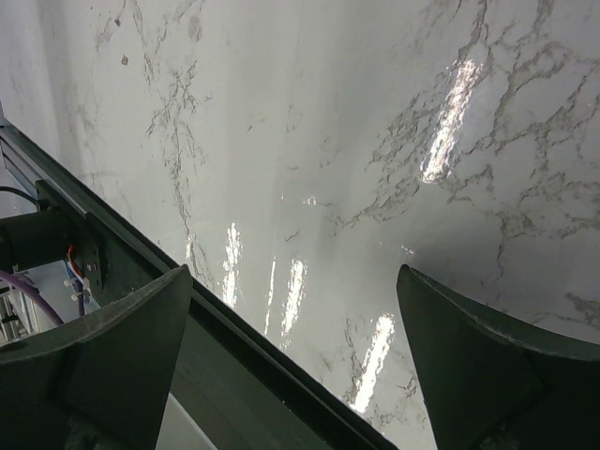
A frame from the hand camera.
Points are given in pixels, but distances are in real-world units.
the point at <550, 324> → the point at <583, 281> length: 2 cm
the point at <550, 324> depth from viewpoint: 12 cm
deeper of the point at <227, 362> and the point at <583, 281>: The point at <227, 362>
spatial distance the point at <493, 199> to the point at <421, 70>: 5 cm
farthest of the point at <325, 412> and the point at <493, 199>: The point at <325, 412>
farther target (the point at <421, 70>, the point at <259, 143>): The point at <259, 143>
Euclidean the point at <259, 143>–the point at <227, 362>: 17 cm
